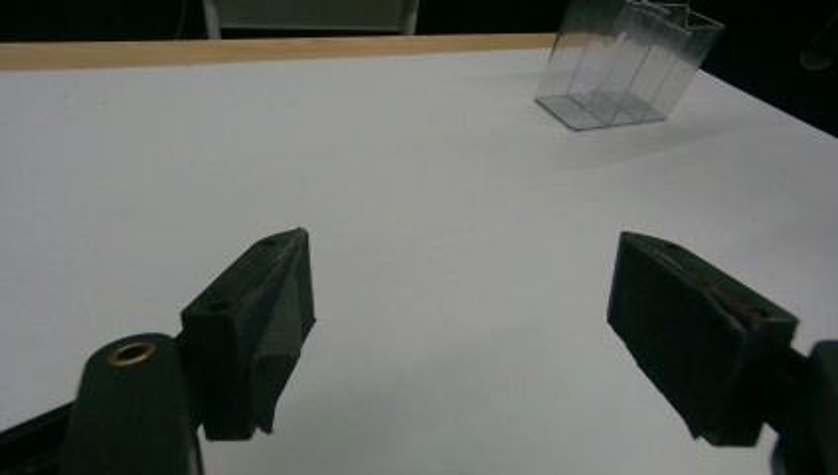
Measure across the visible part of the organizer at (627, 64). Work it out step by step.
Actual size ≈ 13.1 cm
Opposite edges: (548, 65), (698, 65)
Apparent size = 698 − 548 = 150 px
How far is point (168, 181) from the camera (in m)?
0.234
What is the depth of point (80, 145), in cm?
24.1
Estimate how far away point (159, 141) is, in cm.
25.6
